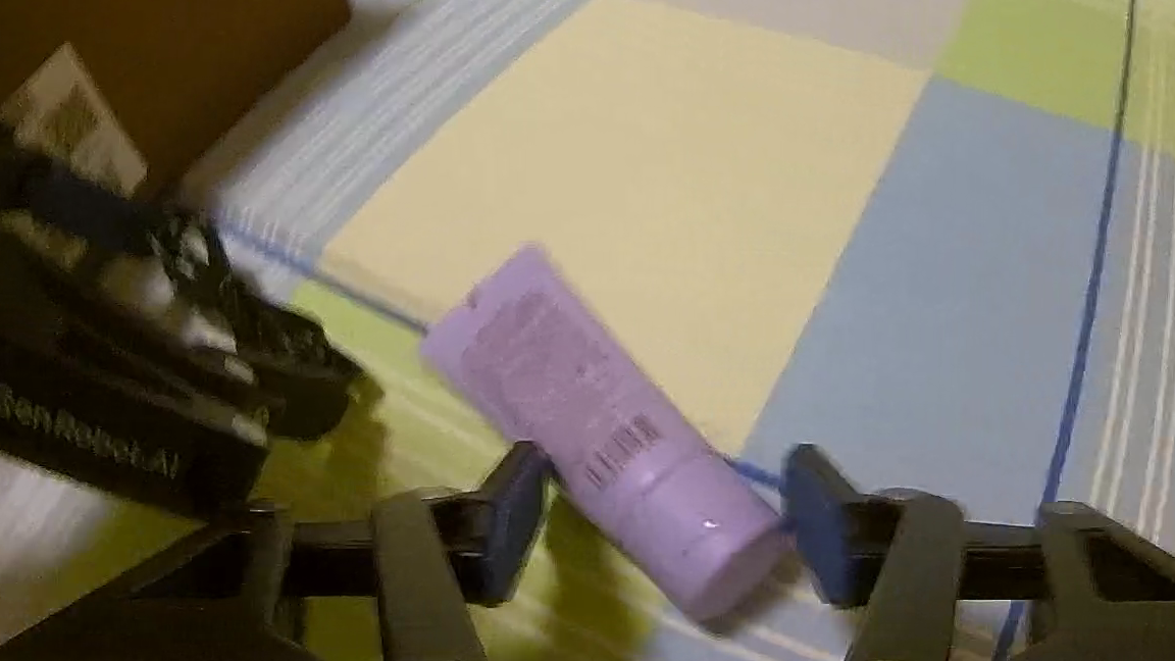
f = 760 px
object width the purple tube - 2.9 cm
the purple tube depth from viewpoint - 18.3 cm
